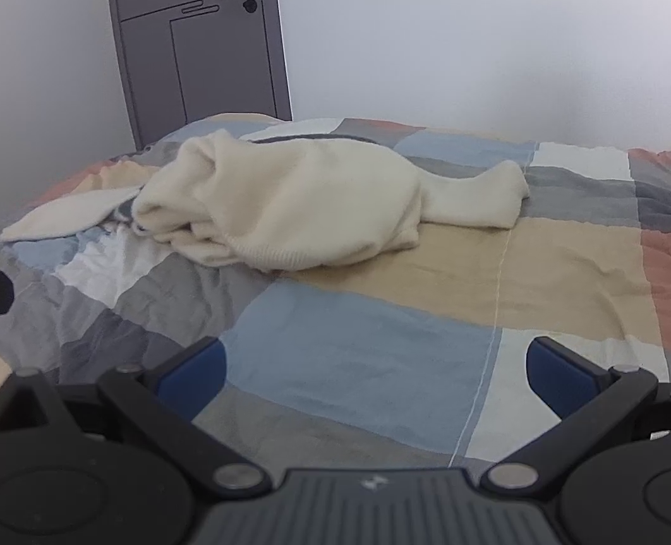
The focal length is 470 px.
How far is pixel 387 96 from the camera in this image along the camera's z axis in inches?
56.67

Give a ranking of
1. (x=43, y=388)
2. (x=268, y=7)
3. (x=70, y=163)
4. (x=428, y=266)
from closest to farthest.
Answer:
(x=43, y=388)
(x=428, y=266)
(x=268, y=7)
(x=70, y=163)

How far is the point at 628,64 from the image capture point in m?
1.055

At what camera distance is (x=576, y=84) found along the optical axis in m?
1.158

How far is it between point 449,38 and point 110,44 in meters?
1.496

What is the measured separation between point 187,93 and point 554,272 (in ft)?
5.577

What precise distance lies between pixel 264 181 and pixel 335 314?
0.639 feet

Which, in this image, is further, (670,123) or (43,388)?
(670,123)

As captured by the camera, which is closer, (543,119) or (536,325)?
(536,325)

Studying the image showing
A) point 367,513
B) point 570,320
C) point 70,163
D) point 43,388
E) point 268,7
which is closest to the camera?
point 367,513

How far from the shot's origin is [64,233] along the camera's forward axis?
2.428 feet

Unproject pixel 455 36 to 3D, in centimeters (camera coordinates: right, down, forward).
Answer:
(35.0, -69.6, 124.2)

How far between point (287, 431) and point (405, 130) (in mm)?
767

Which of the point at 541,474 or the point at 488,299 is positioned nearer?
the point at 541,474

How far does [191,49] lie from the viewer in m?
1.655

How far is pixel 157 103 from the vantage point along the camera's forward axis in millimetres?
1872

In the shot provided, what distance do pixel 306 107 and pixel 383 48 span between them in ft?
1.200

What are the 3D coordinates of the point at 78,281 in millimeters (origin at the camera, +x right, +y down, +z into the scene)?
(-379, 21, 620)

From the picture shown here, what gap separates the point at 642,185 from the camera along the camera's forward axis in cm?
62.4

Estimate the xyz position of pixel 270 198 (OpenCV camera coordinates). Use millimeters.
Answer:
(-81, -90, 573)

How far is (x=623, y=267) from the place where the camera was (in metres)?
0.490

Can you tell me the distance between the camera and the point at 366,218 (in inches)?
21.90

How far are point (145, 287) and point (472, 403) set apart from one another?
1.423 feet
